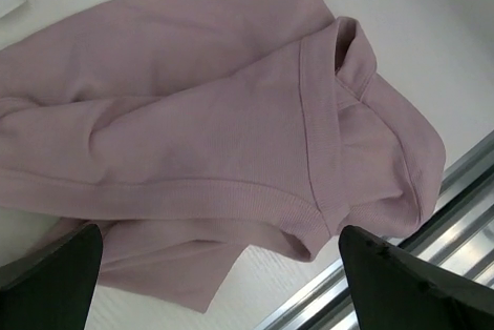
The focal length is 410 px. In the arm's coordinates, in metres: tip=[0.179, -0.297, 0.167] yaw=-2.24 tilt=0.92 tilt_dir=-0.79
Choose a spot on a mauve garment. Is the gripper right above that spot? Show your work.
Mauve garment: pixel (212, 118)
Where the gripper would land: (197, 222)
Offset right in the image ≈ 0.009 m
Offset up in the image ≈ 0.069 m
Image right, in the arm's axes = (cos(yaw), sin(yaw)) = (cos(-2.24), sin(-2.24)) = (-0.620, -0.784)
Image up, in the arm's axes = (-sin(yaw), cos(yaw)) = (0.784, -0.620)
Move = offset right · image right + offset up · image up = 0.009 · (-0.620, -0.784) + 0.069 · (0.784, -0.620) = (0.049, -0.050) m
New position = tip + move = (0.179, -0.297) + (0.049, -0.050) = (0.228, -0.347) m
Length of the move = √(0.049² + (-0.050)²) = 0.070 m
Lined up (within 0.02 m)? 0.070 ≥ 0.02, so no
